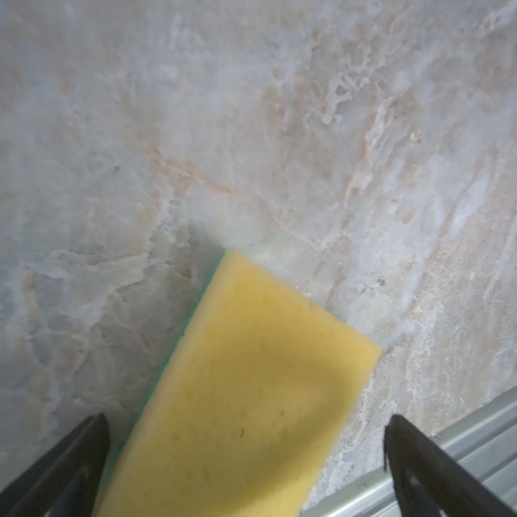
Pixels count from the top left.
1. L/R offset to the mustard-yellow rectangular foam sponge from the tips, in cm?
0.4 to the left
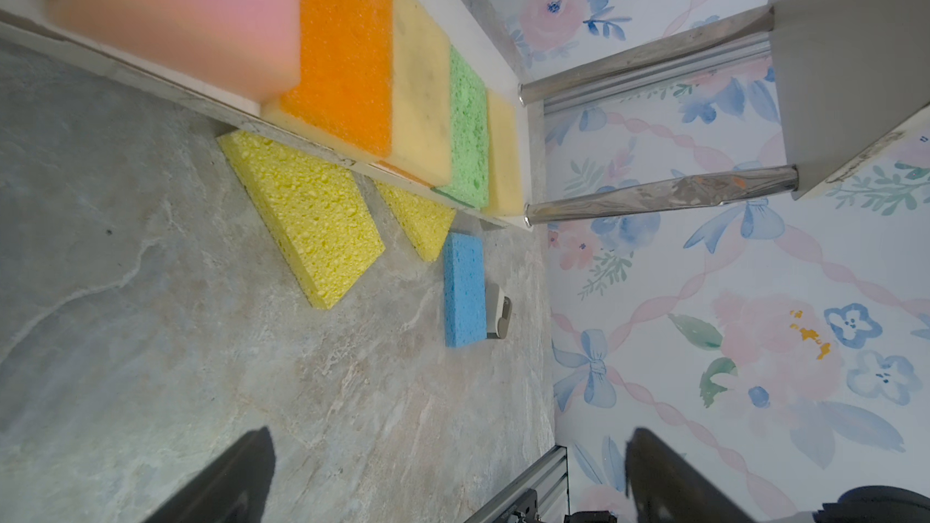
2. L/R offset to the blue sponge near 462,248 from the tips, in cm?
1.6 to the right
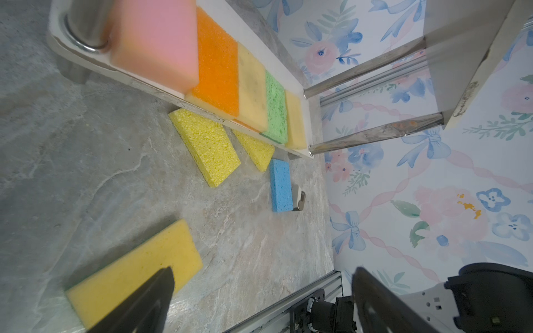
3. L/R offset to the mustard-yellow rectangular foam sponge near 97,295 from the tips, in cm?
15.0 to the left
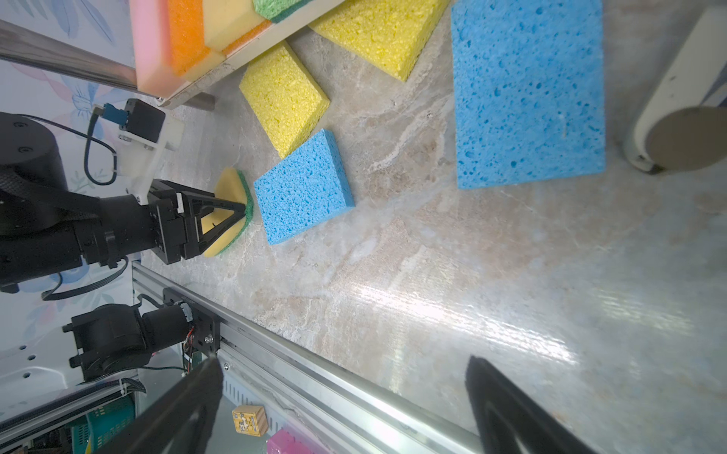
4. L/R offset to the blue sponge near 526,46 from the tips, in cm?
10.9 to the right
